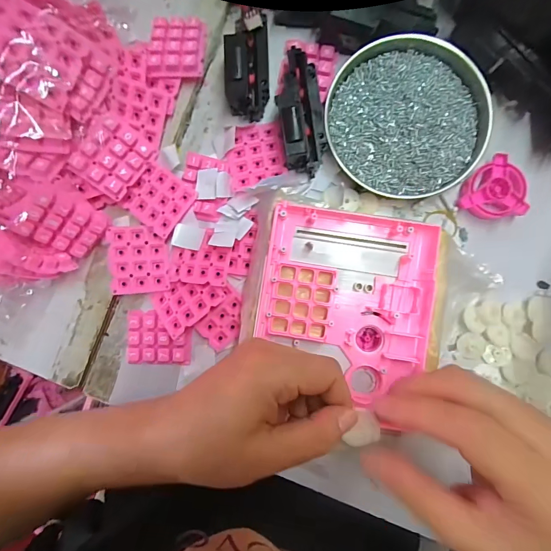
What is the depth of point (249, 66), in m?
0.27
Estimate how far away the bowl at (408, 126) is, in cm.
28.7
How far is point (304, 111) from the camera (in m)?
0.26
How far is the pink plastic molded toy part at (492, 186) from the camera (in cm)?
28.7
